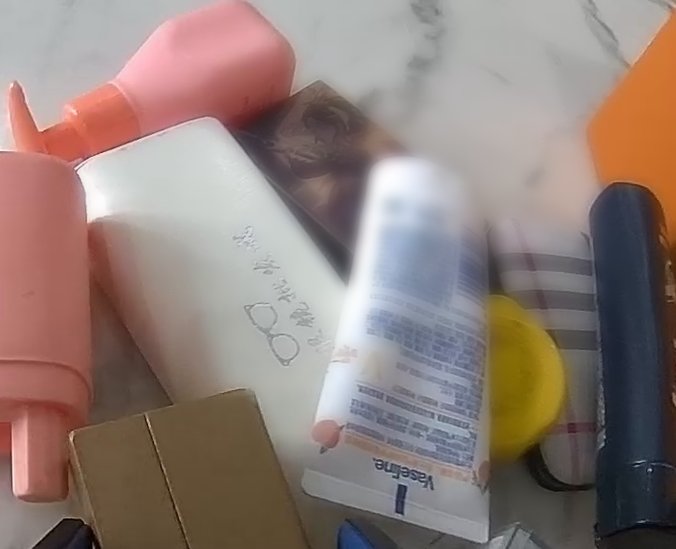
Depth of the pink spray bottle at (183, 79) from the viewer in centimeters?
I'd say 23.9cm.
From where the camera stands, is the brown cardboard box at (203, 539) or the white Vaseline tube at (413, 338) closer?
The closer one is the brown cardboard box.
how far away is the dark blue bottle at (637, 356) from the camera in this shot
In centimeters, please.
Maybe 22.6cm.
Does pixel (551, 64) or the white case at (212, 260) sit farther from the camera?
Pixel (551, 64) is more distant.
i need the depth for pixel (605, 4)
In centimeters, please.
Roughly 47.2cm from the viewpoint.
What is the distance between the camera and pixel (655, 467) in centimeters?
20.2cm, roughly.
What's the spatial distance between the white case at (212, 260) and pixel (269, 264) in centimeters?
Around 1.7cm.
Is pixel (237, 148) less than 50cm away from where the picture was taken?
Yes.
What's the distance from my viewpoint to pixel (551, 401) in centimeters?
Maybe 22.2cm.
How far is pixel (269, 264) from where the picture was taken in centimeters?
Close to 21.6cm.
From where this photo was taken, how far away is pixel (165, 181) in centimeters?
That's 22.2cm.
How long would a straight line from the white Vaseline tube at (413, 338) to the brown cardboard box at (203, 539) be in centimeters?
It comes to 8.8cm.
